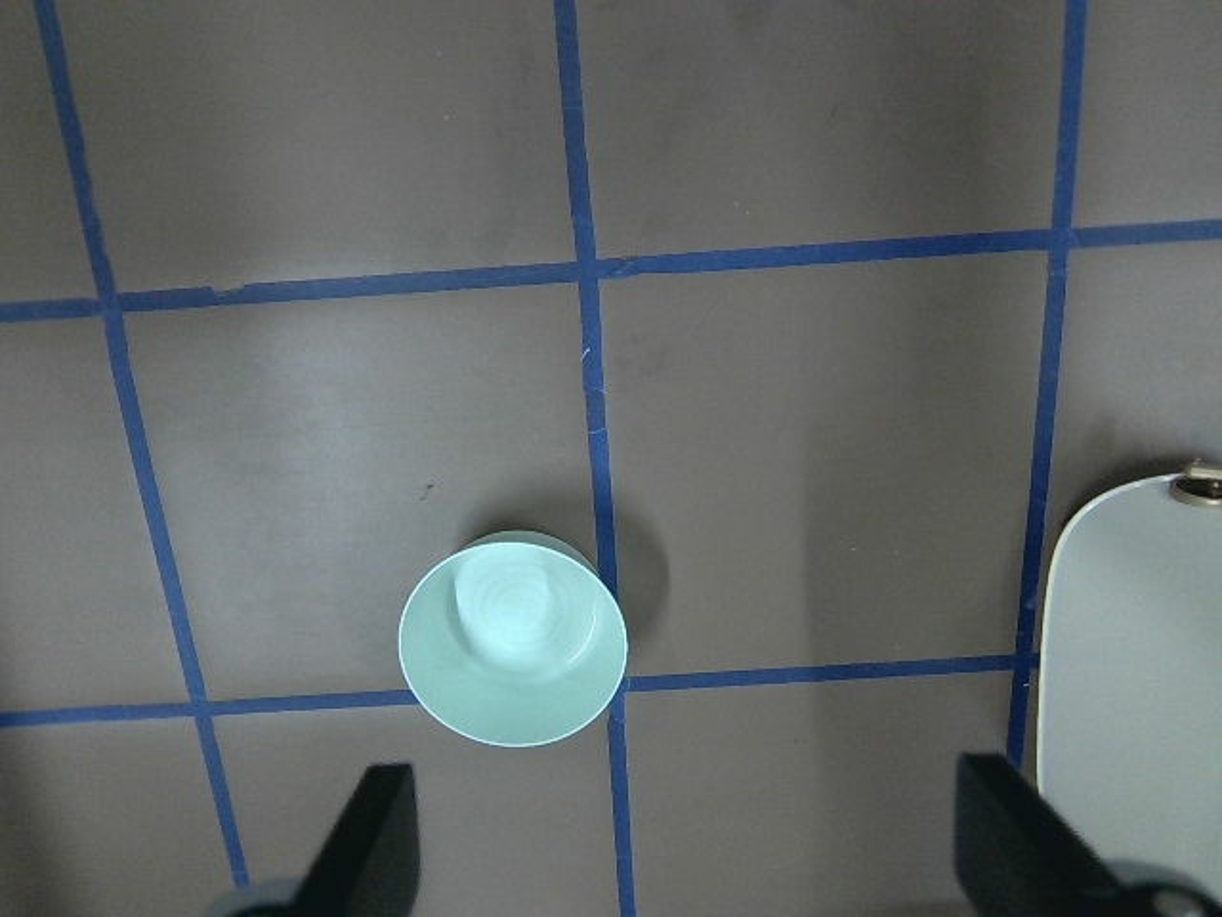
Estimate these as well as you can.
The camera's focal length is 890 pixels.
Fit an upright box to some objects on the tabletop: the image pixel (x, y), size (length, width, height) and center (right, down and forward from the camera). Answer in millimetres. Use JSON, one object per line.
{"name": "light green bowl", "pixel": [512, 639], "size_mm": [111, 111, 40], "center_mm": [-51, 97, 485]}

